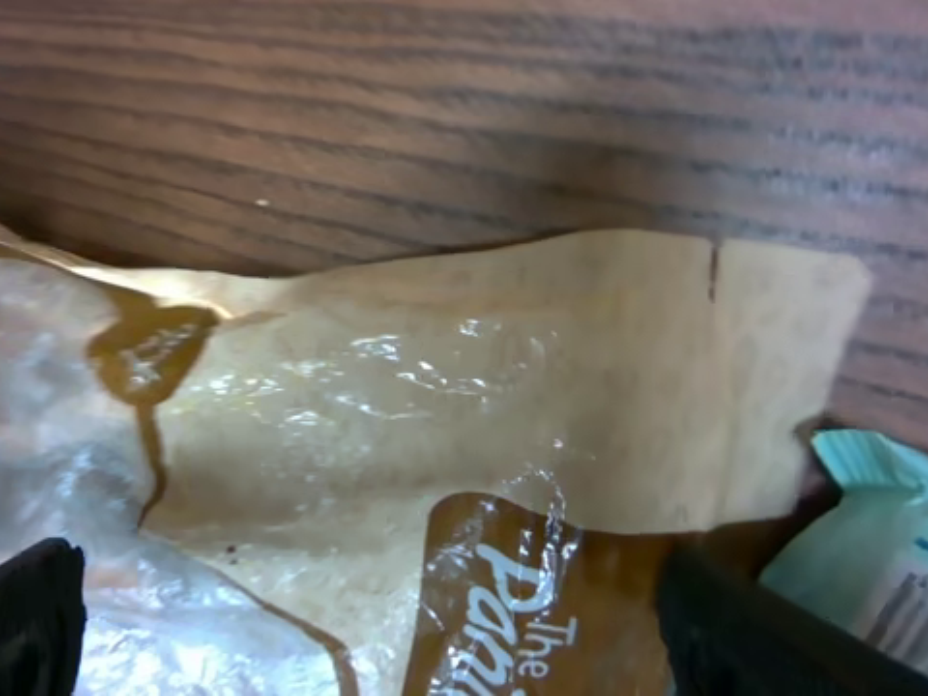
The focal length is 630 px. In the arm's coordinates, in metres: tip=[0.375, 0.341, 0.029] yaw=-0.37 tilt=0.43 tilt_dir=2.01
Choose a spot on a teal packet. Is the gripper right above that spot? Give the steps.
Teal packet: pixel (898, 567)
Where the gripper would land: (432, 505)
Error right in the image ≈ 0.071 m
Error up in the image ≈ 0.006 m (measured in the arm's xy plane; from this camera angle, the point appears below the landing spot)
Image right, in the arm's axes = (cos(yaw), sin(yaw)) = (cos(-0.37), sin(-0.37)) = (0.932, -0.362)
Image up, in the arm's axes = (-sin(yaw), cos(yaw)) = (0.362, 0.932)
Move = error right * image right + error up * image up = 0.071 * (0.932, -0.362) + 0.006 * (0.362, 0.932) = (0.068, -0.020) m
New position = tip + move = (0.375, 0.341) + (0.068, -0.020) = (0.443, 0.321) m
Length of the move = sqrt(0.068^2 + (-0.020)^2) = 0.071 m
Lined up (within 0.02 m)? 0.071 >= 0.02, so no
